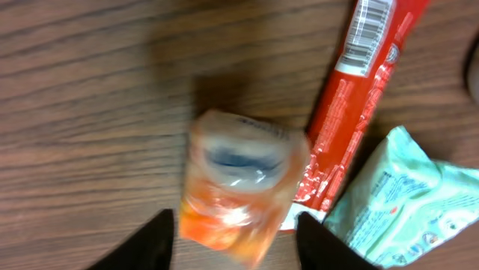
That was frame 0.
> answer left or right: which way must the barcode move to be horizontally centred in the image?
left
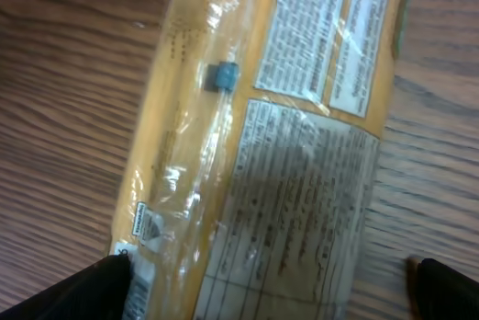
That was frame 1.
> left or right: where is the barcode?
left
